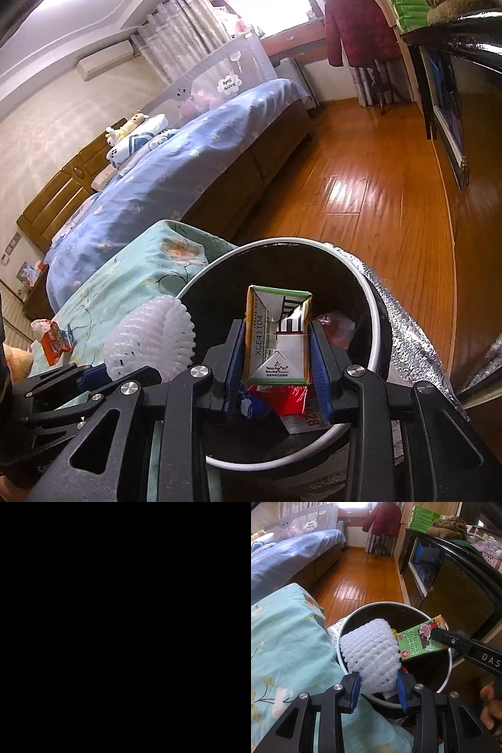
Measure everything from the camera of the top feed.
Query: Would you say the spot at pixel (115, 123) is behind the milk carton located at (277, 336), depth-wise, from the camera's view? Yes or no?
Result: yes
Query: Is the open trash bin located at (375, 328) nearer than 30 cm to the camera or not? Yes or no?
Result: yes
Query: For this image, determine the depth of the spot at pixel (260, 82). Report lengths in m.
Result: about 1.408 m
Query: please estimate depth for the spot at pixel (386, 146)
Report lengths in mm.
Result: about 1073 mm
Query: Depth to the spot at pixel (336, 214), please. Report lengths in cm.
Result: about 90.0 cm
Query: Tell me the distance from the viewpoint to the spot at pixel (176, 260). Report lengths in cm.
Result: about 32.1 cm
